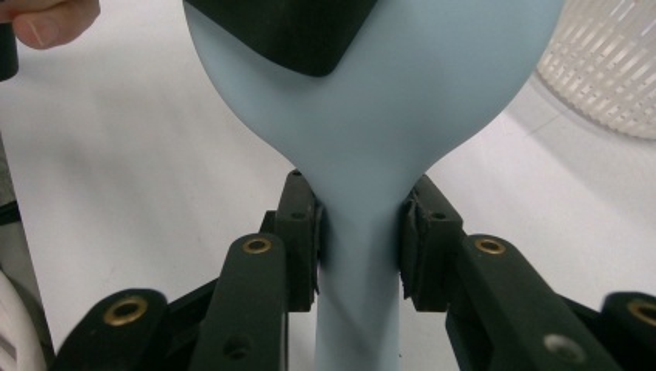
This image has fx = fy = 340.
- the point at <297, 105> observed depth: 2.8 inches.
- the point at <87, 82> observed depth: 8.3 inches.
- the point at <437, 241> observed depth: 2.9 inches.
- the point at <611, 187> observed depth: 7.9 inches.
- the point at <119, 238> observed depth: 6.4 inches.
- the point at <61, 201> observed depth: 6.7 inches.
